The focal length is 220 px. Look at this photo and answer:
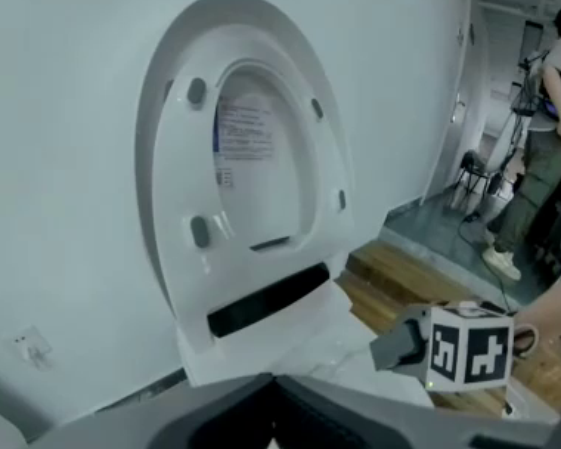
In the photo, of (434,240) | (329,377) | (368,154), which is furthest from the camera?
(434,240)

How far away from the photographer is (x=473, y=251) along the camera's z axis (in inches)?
50.04

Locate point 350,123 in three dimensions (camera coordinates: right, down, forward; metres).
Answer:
(0.233, -0.344, 0.723)

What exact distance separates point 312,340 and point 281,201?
345mm

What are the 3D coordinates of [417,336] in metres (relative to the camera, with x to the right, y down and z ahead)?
(0.185, 0.143, 0.248)

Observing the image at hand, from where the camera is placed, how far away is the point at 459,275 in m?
1.053

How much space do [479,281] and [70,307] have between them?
1.662 metres

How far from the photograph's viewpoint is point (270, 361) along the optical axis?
0.356 m

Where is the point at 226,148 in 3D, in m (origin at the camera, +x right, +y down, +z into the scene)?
(-0.086, -0.125, 0.358)

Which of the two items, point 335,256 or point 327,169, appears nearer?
point 327,169

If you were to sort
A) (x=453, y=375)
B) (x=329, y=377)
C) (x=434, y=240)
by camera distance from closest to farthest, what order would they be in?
(x=453, y=375)
(x=329, y=377)
(x=434, y=240)

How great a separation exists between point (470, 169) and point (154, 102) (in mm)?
4877

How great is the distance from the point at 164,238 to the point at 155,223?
19 mm

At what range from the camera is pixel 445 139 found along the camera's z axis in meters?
1.739

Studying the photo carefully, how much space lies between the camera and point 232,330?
0.332m

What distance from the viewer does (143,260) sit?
0.410 m

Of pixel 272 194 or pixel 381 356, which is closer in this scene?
pixel 381 356

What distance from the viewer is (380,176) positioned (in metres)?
1.049

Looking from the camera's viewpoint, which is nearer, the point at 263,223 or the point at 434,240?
the point at 263,223

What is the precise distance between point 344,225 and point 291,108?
248 mm

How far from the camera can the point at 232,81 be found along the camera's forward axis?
1.101 feet

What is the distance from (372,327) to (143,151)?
0.981 meters

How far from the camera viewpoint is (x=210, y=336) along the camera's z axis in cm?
31.0
